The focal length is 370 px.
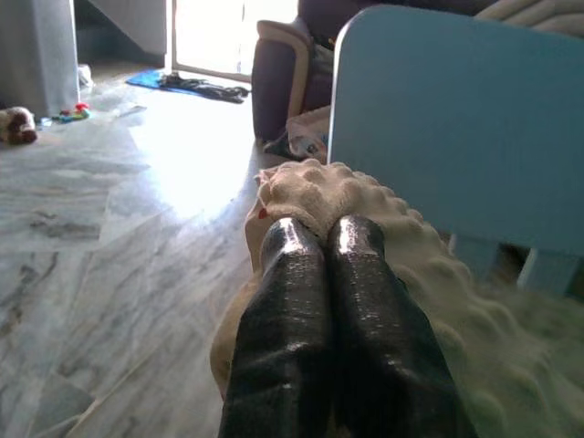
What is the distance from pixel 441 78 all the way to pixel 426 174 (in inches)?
3.43

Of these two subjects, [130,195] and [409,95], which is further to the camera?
[130,195]

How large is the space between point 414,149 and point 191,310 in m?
0.657

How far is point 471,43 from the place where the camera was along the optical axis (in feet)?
1.041

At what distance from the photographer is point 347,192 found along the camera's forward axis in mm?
127

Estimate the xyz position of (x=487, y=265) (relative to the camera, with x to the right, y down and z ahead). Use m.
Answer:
(0.205, 0.050, 0.395)

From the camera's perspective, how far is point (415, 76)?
0.325 meters

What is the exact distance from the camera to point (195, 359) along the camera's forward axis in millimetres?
737

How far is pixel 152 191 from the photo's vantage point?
4.012 ft

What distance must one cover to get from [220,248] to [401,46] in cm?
81.3

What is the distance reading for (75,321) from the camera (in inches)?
29.99

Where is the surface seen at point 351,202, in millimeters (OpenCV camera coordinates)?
(19, -5, 124)

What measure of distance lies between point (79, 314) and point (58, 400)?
7.57 inches

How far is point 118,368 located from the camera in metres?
0.693

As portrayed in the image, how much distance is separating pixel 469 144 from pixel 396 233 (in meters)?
0.264

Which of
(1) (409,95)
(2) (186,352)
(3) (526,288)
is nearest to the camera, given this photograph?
(1) (409,95)

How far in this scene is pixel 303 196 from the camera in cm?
11.3

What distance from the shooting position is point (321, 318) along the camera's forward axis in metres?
0.061

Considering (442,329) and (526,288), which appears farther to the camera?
(526,288)

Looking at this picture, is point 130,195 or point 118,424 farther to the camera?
point 130,195

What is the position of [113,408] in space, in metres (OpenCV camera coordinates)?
(-0.310, 0.324, 0.630)

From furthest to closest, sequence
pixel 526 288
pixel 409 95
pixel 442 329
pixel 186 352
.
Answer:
pixel 186 352 > pixel 526 288 > pixel 409 95 > pixel 442 329

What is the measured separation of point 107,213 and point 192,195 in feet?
0.883
